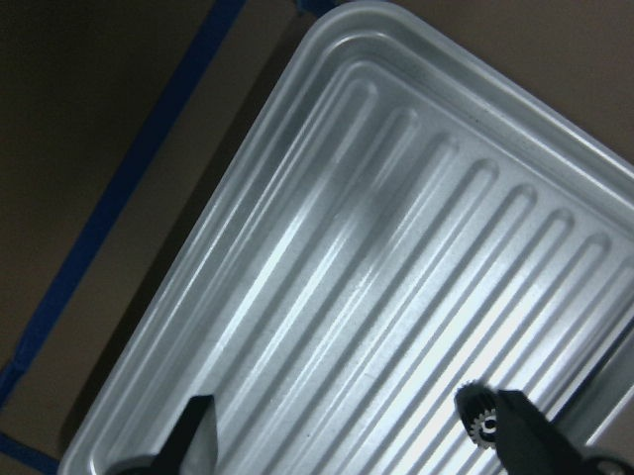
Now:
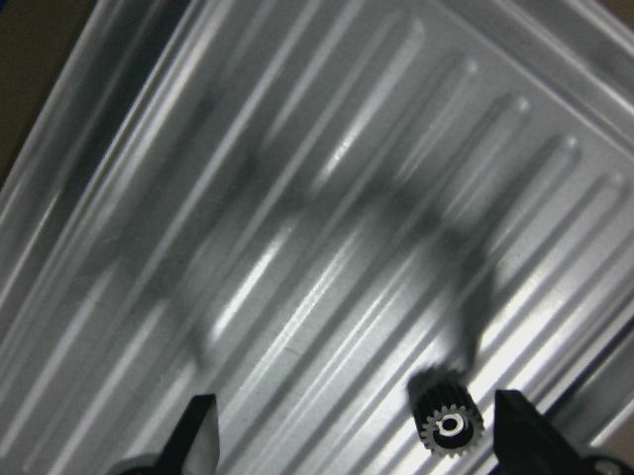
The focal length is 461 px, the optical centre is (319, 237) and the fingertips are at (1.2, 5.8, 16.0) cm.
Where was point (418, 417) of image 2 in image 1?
[466, 419]
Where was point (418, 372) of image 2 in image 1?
[464, 386]
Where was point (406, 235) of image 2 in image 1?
[451, 288]
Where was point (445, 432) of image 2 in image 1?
[487, 430]
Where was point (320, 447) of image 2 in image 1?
[391, 448]
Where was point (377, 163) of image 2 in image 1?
[429, 237]
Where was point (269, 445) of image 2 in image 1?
[352, 449]
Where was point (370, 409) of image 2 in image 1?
[428, 416]
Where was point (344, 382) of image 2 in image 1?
[407, 397]
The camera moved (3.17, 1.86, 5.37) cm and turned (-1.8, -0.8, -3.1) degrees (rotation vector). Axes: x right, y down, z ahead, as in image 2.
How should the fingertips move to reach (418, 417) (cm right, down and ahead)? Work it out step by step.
Same point in image 1: (466, 419)
Lens distortion: small
Without the rotation = (466, 419) rotated by (1.8, 0.8, 3.1) degrees = (462, 411)
Parallax in x = 462 - 418 = 44 px
Pixels from centre = 462 - 319 = 143 px
Depth = (focal length * move right - pixels from centre * move ahead) / parallax = (461 * 3.17 - 143 * 5.37) / 44 = (1461.37 - 767.91) / 44 = 693.46 / 44 = 15.8 cm
Right of the camera = (x - centre x) * depth / focal length = (418 - 319) * 15.8 / 461 = 3.4 cm
Down from the camera = (y - centre y) * depth / focal length = (417 - 237) * 15.8 / 461 = 6.2 cm
From the fingertips = (right, down, depth) - fingertips = (3.4, 6.2, 15.8) - (1.2, 5.8, 16.0) = (2.2, 0.4, -0.2) cm
Between the fingers? maybe
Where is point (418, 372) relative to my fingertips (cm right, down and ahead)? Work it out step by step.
Same point in image 1: (464, 386)
Lens distortion: small
Without the rotation = (464, 386) rotated by (1.8, 0.8, 3.1) degrees = (462, 378)
Parallax in x = 462 - 418 = 44 px
Pixels from centre = 462 - 319 = 143 px
Depth = (focal length * move right - pixels from centre * move ahead) / parallax = (461 * 3.17 - 143 * 5.37) / 44 = (1461.37 - 767.91) / 44 = 693.46 / 44 = 15.8 cm
Right of the camera = (x - centre x) * depth / focal length = (418 - 319) * 15.8 / 461 = 3.4 cm
Down from the camera = (y - centre y) * depth / focal length = (372 - 237) * 15.8 / 461 = 4.6 cm
From the fingertips = (right, down, depth) - fingertips = (3.4, 4.6, 15.8) - (1.2, 5.8, 16.0) = (2.2, -1.2, -0.2) cm
Between the fingers? maybe
